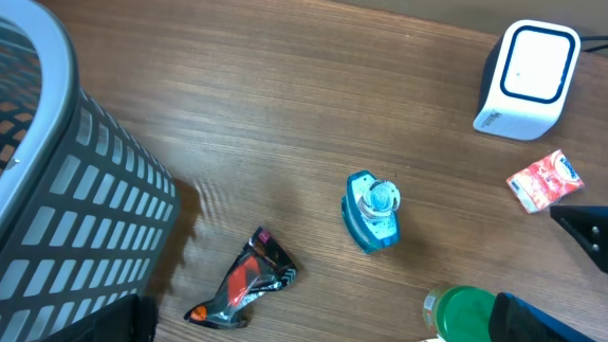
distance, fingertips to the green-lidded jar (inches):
11.7
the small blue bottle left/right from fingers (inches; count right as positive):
+1.7
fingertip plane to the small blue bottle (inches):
7.0
